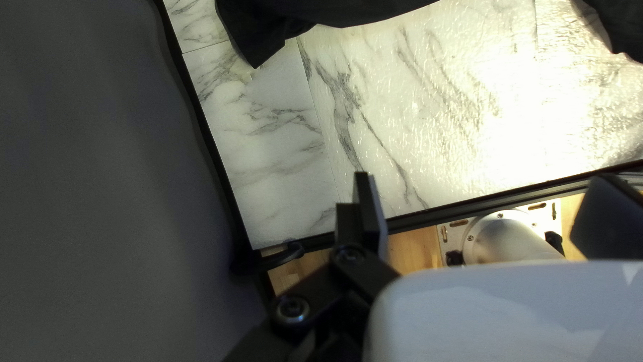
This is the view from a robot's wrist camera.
camera range to the spot at pixel (227, 345):
504 mm.
distance from camera to the spot at pixel (130, 258):
354 mm.
the spot at pixel (243, 325) observed depth:
565 mm.
the spot at pixel (187, 97) distance from viewpoint:
512 mm.
the spot at pixel (500, 168) depth:
540 mm.
nearest to cam (the spot at pixel (473, 46)|the spot at pixel (275, 253)):
The spot at pixel (473, 46).
